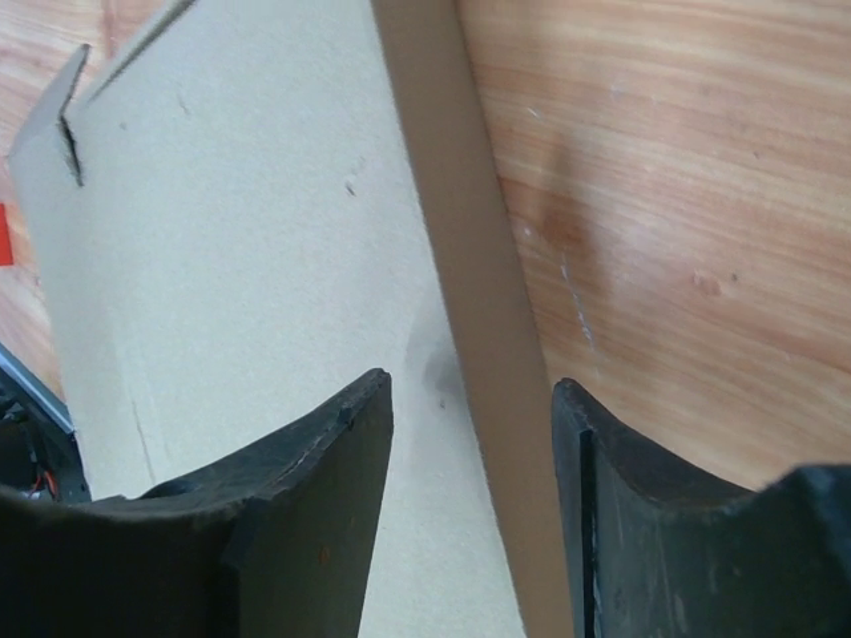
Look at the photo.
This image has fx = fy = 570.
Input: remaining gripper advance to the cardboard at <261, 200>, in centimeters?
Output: 6.6 centimeters.
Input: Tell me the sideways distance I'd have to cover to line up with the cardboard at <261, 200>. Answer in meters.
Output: Left by 0.070 meters.
